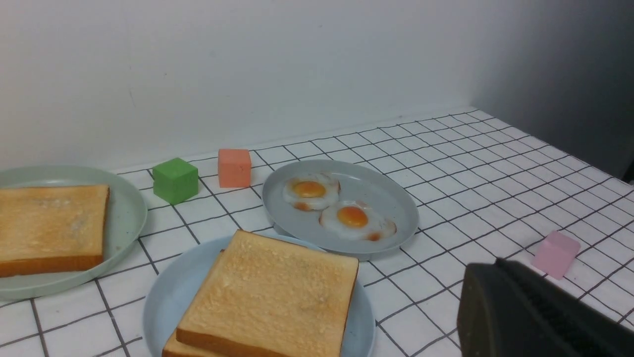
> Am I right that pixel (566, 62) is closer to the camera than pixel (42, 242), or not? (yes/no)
no
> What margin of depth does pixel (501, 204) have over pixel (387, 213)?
How much farther pixel (501, 204) is than pixel (387, 213) from the camera: 9.4 cm.
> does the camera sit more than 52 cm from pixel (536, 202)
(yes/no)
yes
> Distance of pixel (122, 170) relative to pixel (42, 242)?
The 3D distance between pixel (42, 242) and pixel (122, 170) comes to 17.6 cm.
